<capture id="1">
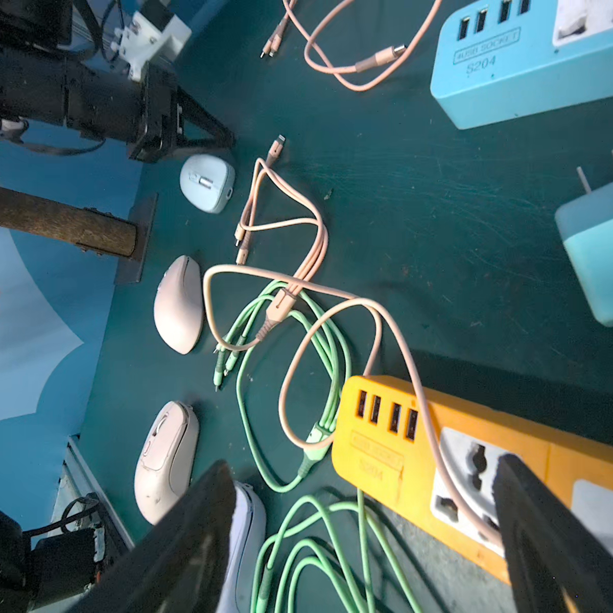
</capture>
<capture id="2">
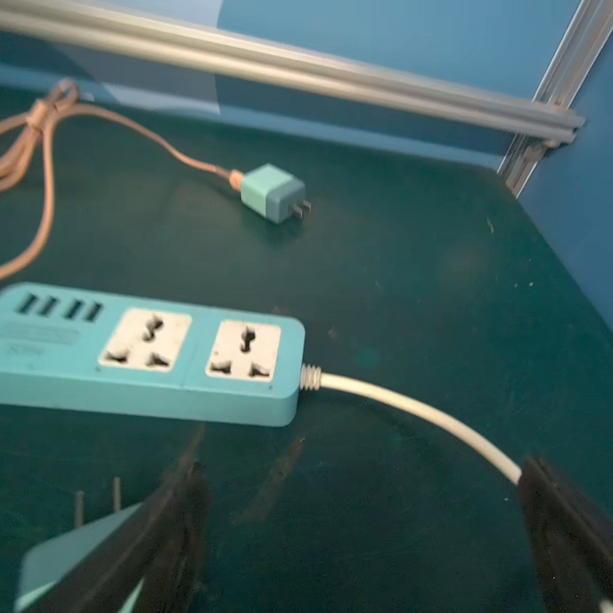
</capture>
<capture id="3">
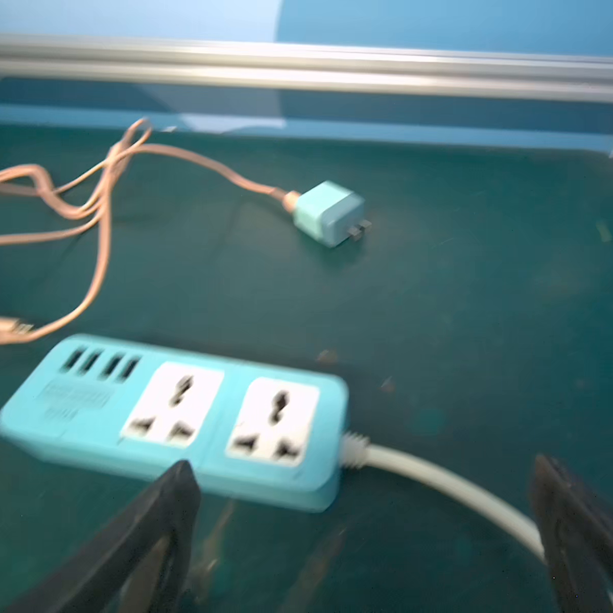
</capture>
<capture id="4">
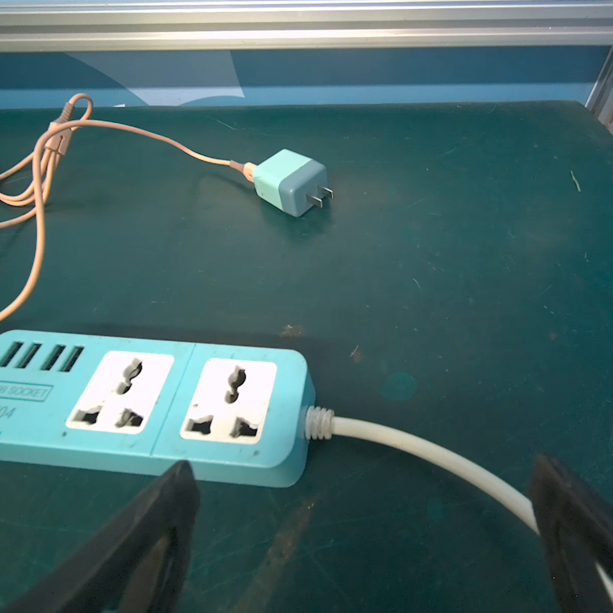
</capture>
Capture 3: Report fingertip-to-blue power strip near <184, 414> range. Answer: ~107 mm
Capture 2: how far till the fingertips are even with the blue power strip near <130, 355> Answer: ~80 mm
